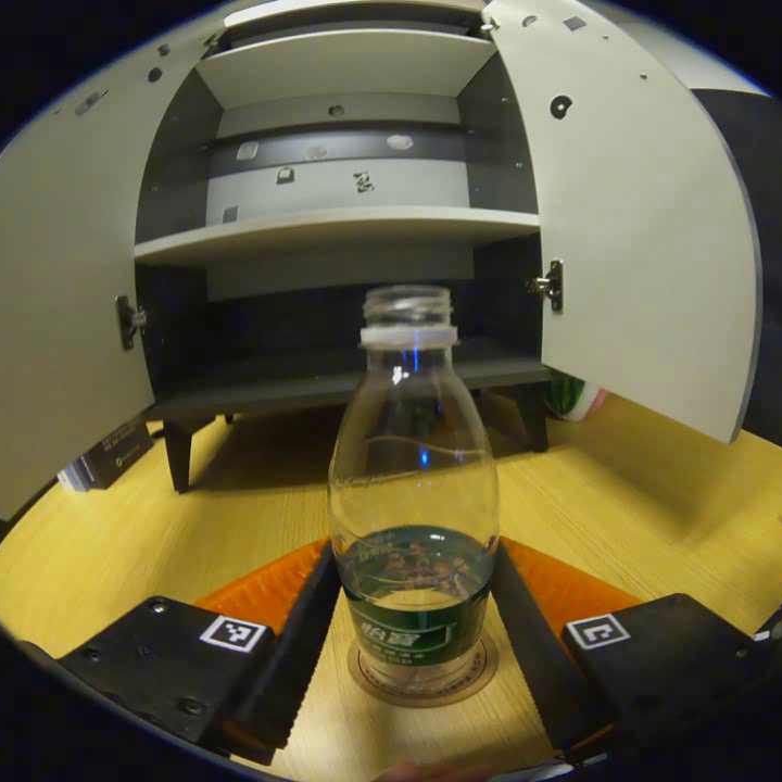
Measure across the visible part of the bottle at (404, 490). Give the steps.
Actual span: about 5.3 cm
Edge pixels: (328, 490), (497, 490)
Apparent span = 497 - 328 = 169 px
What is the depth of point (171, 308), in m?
0.349
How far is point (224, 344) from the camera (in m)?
0.523
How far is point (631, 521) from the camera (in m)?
0.274
